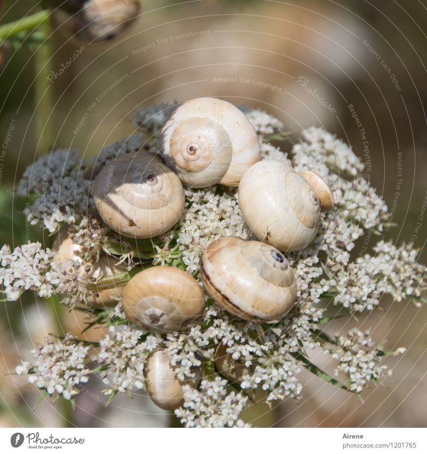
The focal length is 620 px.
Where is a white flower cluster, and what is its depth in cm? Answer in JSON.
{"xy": [218, 326], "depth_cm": 10.0}
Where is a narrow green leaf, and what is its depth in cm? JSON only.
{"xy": [319, 371], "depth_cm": 10.5}
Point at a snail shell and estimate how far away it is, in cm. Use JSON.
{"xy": [208, 143], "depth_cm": 9.9}
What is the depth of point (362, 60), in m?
0.139
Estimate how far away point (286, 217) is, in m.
0.097
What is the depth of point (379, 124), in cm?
14.1
